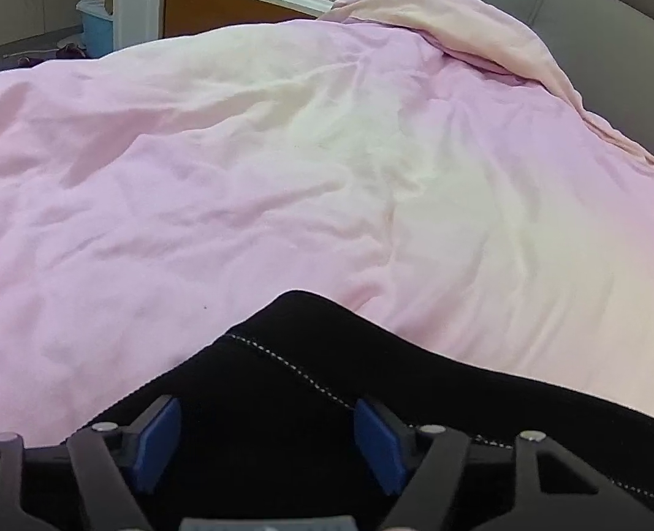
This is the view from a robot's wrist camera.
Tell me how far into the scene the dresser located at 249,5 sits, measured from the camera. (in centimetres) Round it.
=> Maybe 108 cm.
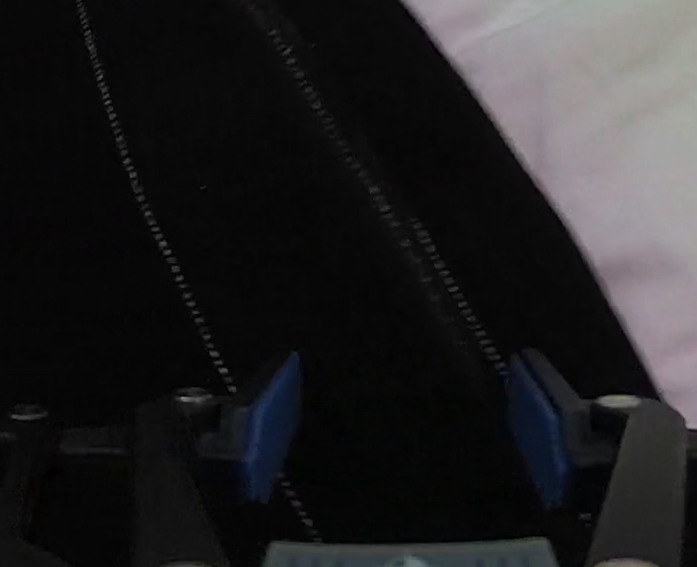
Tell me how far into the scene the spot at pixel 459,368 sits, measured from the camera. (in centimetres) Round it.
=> Maybe 16 cm.
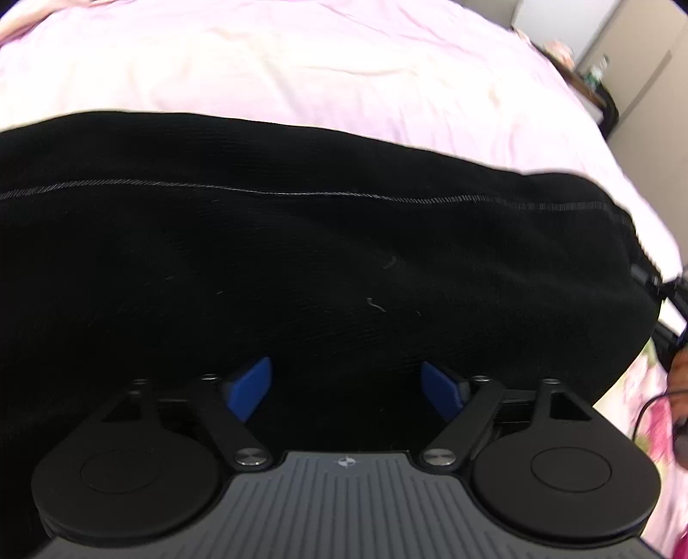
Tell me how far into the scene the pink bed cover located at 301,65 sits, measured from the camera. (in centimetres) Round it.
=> Maybe 32 cm.
